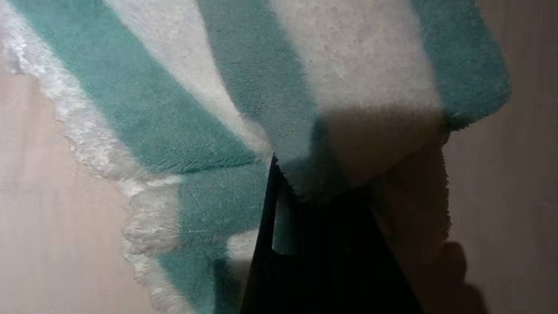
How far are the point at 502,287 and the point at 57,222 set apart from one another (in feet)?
0.820

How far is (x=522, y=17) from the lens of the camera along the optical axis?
0.568 feet

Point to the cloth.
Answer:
(200, 81)

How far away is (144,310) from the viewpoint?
7.50 inches

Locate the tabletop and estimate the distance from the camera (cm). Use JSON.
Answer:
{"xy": [13, 212], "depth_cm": 19.3}

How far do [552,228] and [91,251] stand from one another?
255 millimetres

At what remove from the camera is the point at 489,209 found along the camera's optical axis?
171 mm

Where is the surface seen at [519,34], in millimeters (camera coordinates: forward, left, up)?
(173, -126, 64)

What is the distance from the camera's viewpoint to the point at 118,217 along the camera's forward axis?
0.193 m

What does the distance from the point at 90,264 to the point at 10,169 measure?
0.073 meters

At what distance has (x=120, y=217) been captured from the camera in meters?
0.193

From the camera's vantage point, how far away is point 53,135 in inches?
7.70

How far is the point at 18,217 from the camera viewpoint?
7.61 inches

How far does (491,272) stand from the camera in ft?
0.563

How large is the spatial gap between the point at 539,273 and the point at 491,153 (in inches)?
2.75

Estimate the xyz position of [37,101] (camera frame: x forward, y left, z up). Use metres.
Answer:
(0.196, 0.141, 0.032)
